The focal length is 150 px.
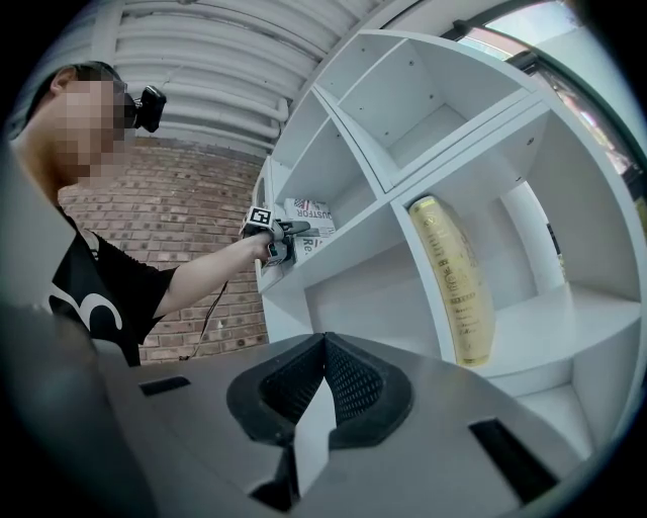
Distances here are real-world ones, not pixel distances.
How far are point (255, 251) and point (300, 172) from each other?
0.317 m

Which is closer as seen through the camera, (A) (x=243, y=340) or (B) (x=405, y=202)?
(B) (x=405, y=202)

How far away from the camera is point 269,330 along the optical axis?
2.126ft

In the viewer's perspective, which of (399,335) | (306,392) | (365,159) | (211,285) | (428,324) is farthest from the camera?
(399,335)

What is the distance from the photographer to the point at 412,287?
0.440 meters

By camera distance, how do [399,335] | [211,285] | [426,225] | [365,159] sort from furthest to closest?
[399,335] → [211,285] → [365,159] → [426,225]

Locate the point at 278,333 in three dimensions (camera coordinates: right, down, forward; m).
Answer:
(-0.220, 0.366, 0.666)

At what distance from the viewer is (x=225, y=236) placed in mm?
815

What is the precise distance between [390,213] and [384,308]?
382mm

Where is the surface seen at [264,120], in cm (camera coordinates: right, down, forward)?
(-53.8, -120.8, 104.7)

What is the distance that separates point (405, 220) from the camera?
0.192 metres

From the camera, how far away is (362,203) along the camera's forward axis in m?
0.547

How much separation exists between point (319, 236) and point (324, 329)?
51.6 centimetres

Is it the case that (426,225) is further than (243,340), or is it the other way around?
(243,340)

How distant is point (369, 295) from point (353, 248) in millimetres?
265

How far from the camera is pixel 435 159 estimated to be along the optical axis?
0.154 metres

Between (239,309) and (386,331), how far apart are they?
0.707 metres

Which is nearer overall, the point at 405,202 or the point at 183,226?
the point at 405,202

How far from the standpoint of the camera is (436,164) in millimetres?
154

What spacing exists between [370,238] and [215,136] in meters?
1.548

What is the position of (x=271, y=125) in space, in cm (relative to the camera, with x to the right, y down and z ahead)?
(-45.1, -110.4, 102.5)

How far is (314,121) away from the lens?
562 millimetres

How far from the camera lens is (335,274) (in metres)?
0.702
